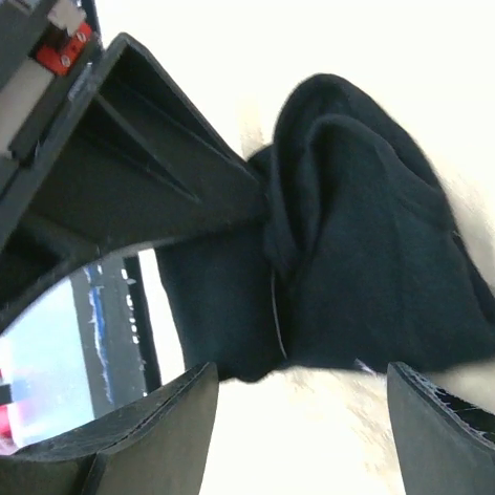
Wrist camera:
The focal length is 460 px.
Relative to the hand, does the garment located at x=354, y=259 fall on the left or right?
Right

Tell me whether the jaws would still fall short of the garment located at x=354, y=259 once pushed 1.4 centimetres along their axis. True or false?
True

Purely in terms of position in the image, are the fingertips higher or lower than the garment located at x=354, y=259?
Lower

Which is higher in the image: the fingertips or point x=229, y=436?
The fingertips

